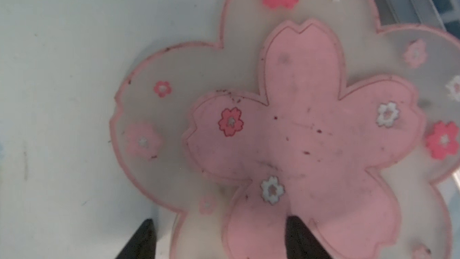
**Question:** Give me the in-plane correction for aiming the gripper at the flower coaster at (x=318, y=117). A rough figure will do.
**Answer:** 4 cm right and 4 cm up

**Question:** Looking down the gripper's axis, how far ahead of the tips is the flower coaster? A rough figure will do.
**Answer:** 2 cm

